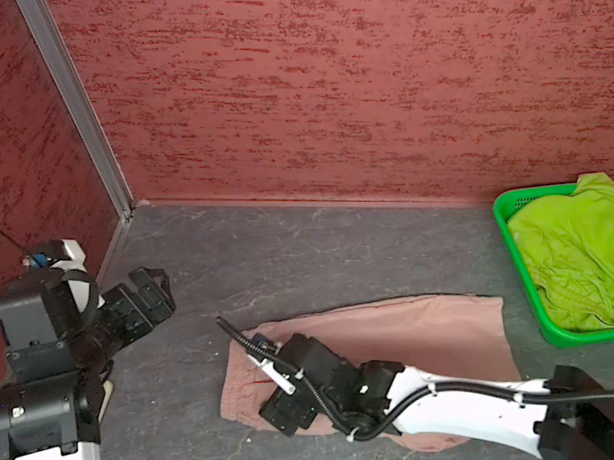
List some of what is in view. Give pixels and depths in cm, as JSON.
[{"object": "green plastic basket", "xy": [508, 205], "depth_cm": 113.0}, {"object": "lime green shorts", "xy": [583, 251], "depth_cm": 108.8}]
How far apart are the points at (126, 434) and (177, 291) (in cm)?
31.2
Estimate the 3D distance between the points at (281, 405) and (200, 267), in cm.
48.1
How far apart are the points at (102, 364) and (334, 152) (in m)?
0.725
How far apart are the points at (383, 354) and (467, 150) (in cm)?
48.0
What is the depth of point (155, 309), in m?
0.613
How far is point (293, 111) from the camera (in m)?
1.071
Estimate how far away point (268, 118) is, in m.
1.076
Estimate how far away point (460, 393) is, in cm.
55.1
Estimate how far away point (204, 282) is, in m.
1.099
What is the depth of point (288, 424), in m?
0.749
